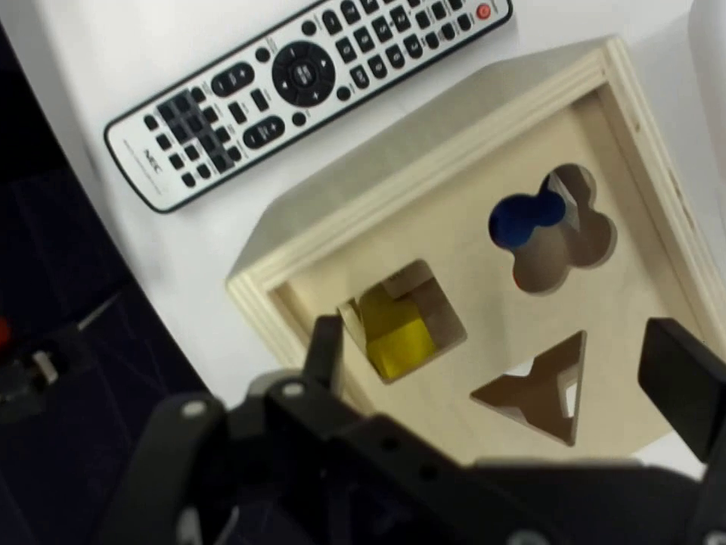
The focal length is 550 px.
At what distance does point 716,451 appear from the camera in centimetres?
8.8

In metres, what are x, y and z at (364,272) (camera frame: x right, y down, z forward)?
(0.001, 0.000, 0.174)

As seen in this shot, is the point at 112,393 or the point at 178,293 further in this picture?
the point at 112,393

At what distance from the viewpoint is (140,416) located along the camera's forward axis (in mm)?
1075

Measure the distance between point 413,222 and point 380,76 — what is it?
12.3 centimetres

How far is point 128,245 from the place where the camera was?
298 mm

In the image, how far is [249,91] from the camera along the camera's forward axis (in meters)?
0.260

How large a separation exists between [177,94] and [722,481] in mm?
250

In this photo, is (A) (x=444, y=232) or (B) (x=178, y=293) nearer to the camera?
(A) (x=444, y=232)

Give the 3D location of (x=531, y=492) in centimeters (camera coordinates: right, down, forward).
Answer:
(2.7, 3.5, 8.7)

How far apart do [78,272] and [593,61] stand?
102.1 centimetres

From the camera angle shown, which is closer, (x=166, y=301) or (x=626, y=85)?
(x=626, y=85)

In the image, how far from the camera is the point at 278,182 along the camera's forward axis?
11.52 inches

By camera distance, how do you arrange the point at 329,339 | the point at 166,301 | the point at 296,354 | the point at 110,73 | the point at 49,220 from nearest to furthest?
the point at 329,339 < the point at 296,354 < the point at 110,73 < the point at 166,301 < the point at 49,220

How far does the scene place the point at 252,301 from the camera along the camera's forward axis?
16.1cm

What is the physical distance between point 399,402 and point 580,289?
2.80 inches

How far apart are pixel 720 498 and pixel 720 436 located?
0.020 meters

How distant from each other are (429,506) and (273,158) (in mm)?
238

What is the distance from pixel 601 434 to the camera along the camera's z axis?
195 millimetres

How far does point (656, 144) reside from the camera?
0.500 feet

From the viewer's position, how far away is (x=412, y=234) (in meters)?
0.171

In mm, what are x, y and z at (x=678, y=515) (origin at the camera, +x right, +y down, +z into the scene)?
(47, 36, 80)

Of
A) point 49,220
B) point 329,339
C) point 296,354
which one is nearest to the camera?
point 329,339
